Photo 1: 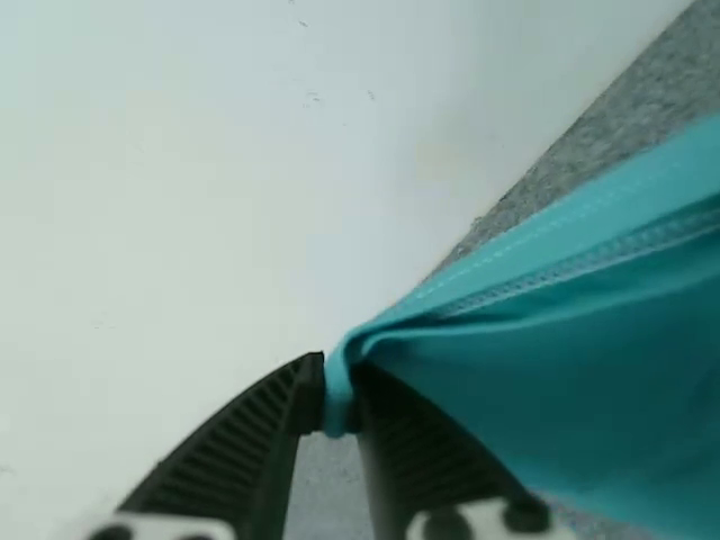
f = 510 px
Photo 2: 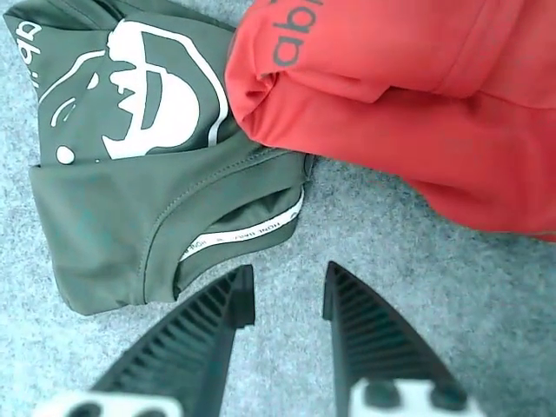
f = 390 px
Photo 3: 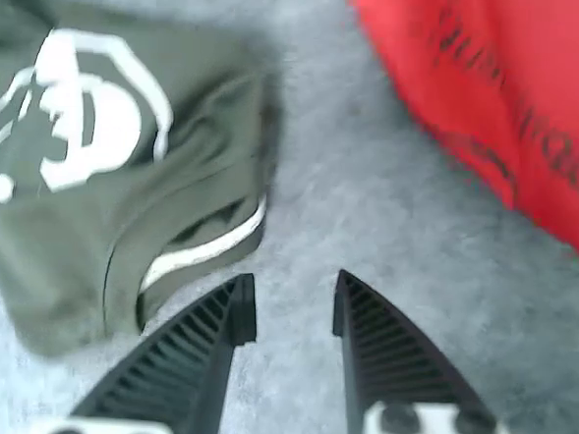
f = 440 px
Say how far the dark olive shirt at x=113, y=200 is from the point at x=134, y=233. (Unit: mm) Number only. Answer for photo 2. 21
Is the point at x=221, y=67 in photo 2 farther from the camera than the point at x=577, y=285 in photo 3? No.
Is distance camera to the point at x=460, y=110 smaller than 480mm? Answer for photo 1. Yes.
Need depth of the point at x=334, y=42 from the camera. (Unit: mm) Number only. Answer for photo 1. 269
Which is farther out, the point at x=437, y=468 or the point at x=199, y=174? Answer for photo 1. point at x=199, y=174
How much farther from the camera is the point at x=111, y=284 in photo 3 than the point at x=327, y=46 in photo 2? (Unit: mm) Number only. 63
